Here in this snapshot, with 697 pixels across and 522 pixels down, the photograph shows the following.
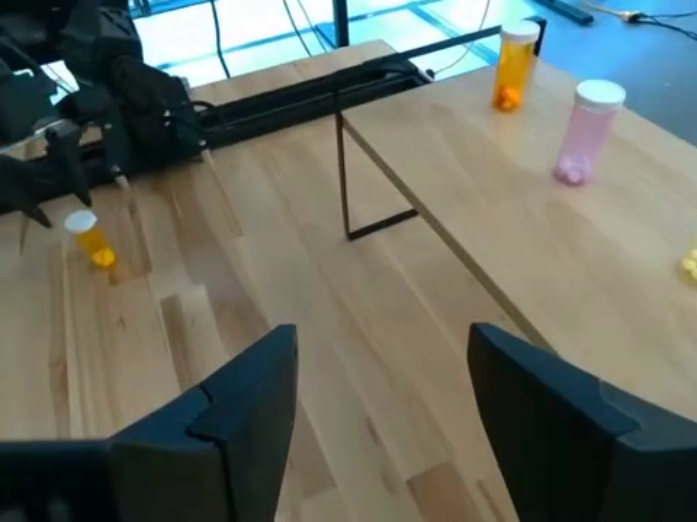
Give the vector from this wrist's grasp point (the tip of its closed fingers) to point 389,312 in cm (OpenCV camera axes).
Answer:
(2.7, 2.8, 31.8)

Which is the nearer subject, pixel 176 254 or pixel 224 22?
pixel 176 254

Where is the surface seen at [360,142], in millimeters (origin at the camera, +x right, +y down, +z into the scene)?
(10, -91, 364)

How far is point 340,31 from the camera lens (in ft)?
8.48

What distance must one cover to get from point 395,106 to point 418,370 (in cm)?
21.7

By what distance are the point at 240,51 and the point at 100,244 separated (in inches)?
100.54

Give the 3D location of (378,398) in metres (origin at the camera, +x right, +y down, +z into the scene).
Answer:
(0.024, 0.109, 0.373)

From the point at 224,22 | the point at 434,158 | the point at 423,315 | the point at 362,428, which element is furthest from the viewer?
the point at 224,22

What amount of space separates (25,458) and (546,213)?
29.9cm

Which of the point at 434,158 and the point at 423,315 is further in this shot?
the point at 423,315

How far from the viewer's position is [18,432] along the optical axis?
369 mm

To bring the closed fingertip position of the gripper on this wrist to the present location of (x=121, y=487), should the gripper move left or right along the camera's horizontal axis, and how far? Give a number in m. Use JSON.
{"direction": "left", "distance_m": 0.028}

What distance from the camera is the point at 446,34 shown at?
270.2 cm

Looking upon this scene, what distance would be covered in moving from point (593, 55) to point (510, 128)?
2.59 meters

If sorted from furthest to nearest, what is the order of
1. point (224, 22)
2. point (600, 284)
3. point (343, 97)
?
point (224, 22) → point (343, 97) → point (600, 284)

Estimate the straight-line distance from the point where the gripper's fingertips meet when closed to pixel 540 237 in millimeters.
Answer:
201

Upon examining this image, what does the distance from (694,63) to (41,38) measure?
2.87 meters

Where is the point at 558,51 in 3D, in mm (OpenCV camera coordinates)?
(1126, -1127, 2515)

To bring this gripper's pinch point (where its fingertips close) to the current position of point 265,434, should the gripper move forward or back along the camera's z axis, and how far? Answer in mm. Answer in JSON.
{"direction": "back", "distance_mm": 33}

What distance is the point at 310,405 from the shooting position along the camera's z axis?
37.2 centimetres

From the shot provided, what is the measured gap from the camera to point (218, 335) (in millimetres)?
421

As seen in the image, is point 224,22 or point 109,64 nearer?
point 109,64

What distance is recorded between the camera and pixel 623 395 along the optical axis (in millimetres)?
71

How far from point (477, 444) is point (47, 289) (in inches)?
16.97

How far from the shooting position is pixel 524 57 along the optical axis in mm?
340

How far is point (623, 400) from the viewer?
0.07 m

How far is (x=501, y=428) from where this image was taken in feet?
0.29
